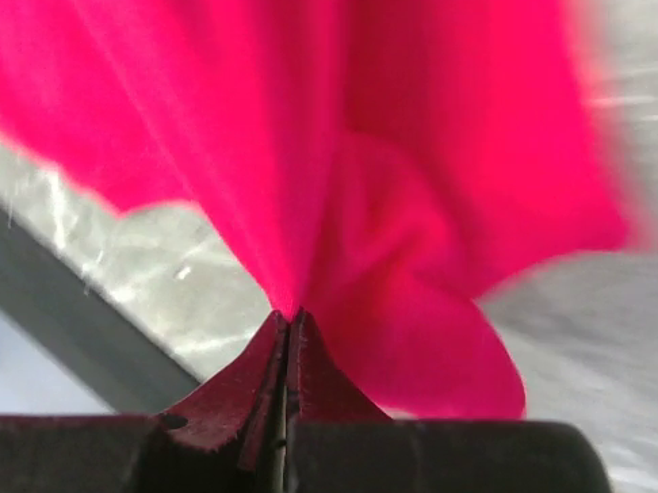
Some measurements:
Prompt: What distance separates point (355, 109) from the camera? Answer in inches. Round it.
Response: 7

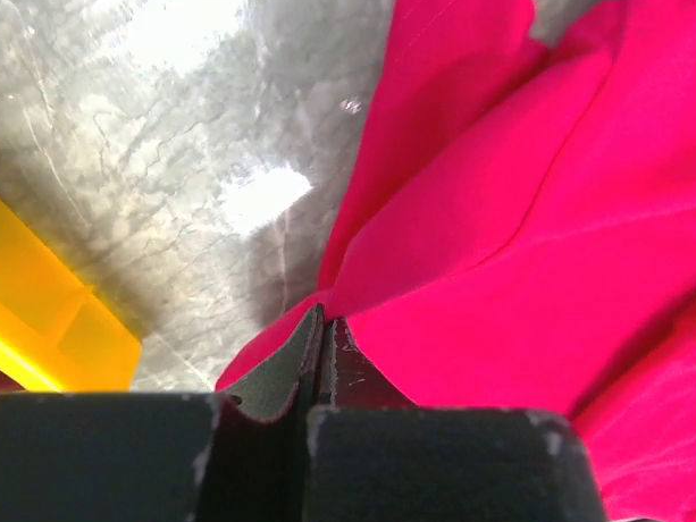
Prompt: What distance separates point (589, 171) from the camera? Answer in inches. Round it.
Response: 7

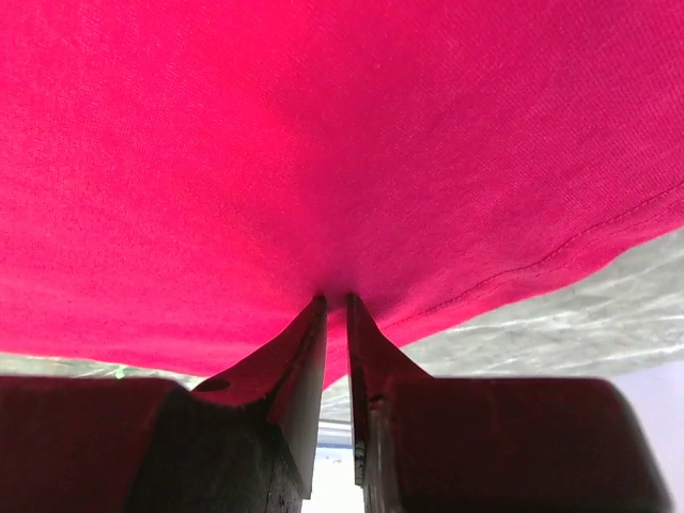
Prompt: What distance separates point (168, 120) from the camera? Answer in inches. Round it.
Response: 3

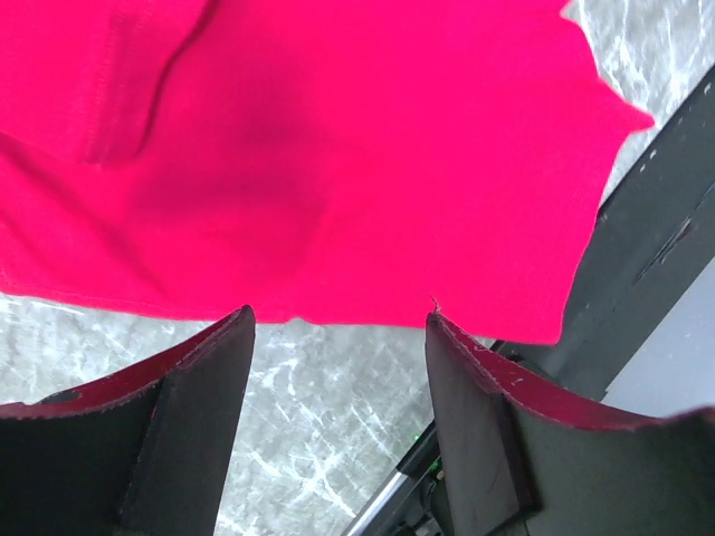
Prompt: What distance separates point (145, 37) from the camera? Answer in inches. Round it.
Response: 7

